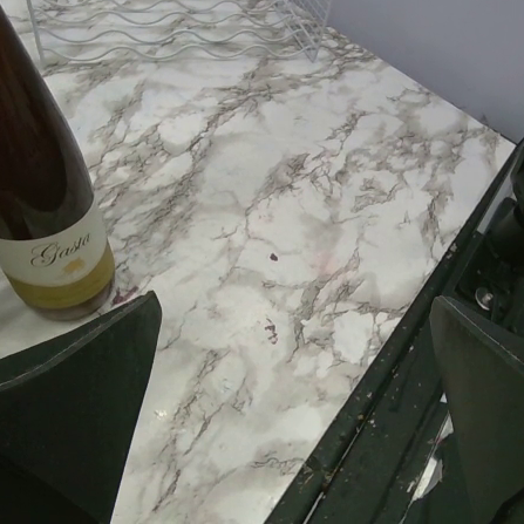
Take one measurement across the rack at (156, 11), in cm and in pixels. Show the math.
True size ≈ 46.7 cm
Edge pixels: (29, 13), (328, 13)
Apparent size = 328 - 29 = 299 px
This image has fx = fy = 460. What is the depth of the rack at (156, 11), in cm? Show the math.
Depth = focal length × true size / apparent size = 460 × 46.7 / 299 = 71.8 cm
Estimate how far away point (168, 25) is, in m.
0.66
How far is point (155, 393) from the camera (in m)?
0.36
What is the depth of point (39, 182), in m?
0.26
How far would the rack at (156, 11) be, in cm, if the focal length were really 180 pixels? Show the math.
Depth = focal length × true size / apparent size = 180 × 46.7 / 299 = 28.1 cm
